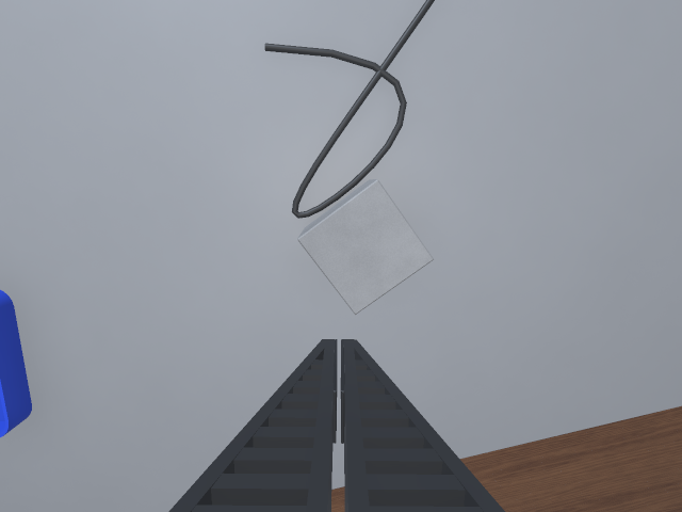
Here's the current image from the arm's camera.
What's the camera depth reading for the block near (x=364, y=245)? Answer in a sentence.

The camera is separated from the block near (x=364, y=245) by 21.5 centimeters.

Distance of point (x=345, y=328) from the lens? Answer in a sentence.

From the look of it, point (x=345, y=328) is 28.4 centimeters from the camera.

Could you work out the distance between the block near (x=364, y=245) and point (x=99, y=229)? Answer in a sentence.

A string stretched from the block near (x=364, y=245) to point (x=99, y=229) would measure 19.2 centimeters.

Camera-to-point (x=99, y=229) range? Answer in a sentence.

The camera is separated from point (x=99, y=229) by 26.7 centimeters.

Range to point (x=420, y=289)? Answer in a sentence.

The camera depth at point (x=420, y=289) is 27.9 centimeters.

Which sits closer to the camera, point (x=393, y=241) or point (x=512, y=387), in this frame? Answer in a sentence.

Checking point (x=393, y=241) against point (x=512, y=387), the one with less depth is point (x=393, y=241).

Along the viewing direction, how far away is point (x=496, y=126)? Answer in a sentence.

The camera is separated from point (x=496, y=126) by 25.8 centimeters.

